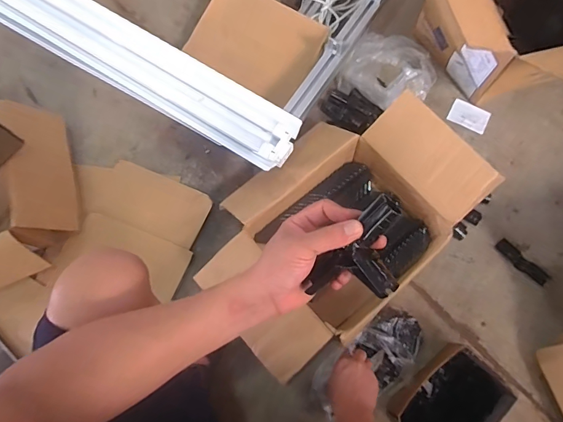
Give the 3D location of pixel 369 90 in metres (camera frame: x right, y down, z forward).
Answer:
(0.210, -0.287, 0.936)

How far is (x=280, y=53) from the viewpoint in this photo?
98.4 centimetres

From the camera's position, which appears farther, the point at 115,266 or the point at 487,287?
the point at 487,287

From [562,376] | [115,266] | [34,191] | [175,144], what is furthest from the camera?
[175,144]

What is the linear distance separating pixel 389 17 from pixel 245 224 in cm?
69.7

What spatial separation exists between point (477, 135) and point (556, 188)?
216 mm

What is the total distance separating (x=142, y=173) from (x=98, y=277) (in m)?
0.547

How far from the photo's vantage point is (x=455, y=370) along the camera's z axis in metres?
0.796

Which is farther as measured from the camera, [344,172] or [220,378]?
[344,172]

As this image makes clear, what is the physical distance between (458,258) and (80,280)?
2.405 ft

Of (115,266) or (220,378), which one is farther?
(220,378)

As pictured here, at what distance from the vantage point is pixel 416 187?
0.789 m

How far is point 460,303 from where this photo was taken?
0.839 metres

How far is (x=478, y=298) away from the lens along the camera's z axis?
32.91 inches

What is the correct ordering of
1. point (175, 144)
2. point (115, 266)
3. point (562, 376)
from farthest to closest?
point (175, 144), point (562, 376), point (115, 266)

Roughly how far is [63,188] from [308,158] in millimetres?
551

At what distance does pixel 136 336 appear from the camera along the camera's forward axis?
0.404m

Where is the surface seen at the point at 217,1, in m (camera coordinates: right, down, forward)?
(-0.152, -0.507, 0.978)

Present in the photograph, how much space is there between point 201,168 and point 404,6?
0.691 meters

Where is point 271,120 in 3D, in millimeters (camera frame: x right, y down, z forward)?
(-18, -172, 763)

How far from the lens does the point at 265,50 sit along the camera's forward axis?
3.233 ft

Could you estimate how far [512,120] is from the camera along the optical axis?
37.40 inches

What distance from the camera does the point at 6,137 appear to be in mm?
823
